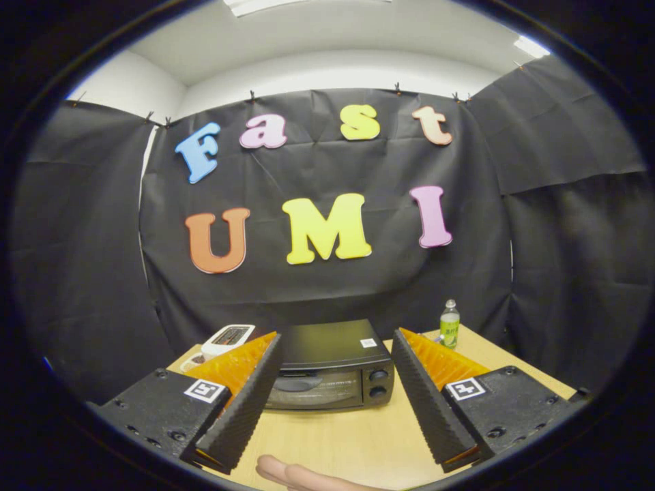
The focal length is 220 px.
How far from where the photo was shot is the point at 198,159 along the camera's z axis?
88.1 centimetres

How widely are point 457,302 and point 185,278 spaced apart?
1.168 meters

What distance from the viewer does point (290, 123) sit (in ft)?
2.966

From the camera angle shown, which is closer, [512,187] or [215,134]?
[512,187]

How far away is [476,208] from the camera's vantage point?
0.846m

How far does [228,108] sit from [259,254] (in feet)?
3.093

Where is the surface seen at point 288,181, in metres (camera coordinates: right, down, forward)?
(-0.161, -0.307, 0.885)

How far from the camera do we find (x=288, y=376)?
323 mm

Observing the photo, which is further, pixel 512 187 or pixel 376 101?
pixel 376 101

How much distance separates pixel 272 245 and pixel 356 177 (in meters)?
0.468

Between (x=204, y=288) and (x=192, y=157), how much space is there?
724 mm

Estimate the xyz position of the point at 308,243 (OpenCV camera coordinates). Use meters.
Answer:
(-0.075, -0.011, 0.861)

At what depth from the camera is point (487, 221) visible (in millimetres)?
828

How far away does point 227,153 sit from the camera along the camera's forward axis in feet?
2.917

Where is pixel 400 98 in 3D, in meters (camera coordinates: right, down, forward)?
(0.394, -0.953, 0.937)

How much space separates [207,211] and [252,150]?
0.371 meters

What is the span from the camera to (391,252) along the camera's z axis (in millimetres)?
842

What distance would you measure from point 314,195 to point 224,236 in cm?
41.5

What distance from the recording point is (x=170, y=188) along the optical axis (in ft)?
2.810

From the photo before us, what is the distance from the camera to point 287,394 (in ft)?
1.116
